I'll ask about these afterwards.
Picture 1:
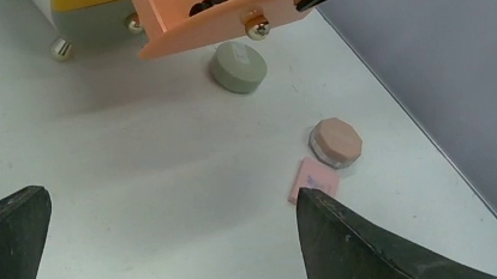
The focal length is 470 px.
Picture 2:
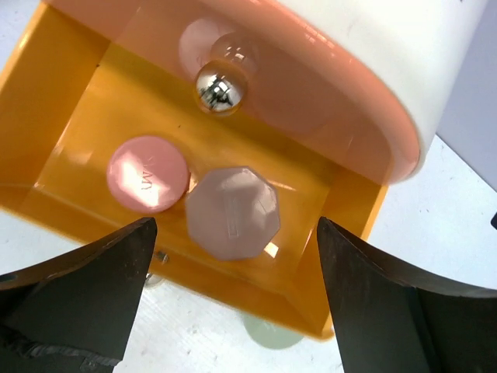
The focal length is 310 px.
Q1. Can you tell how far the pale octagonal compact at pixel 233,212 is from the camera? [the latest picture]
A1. Approx. 207 millimetres

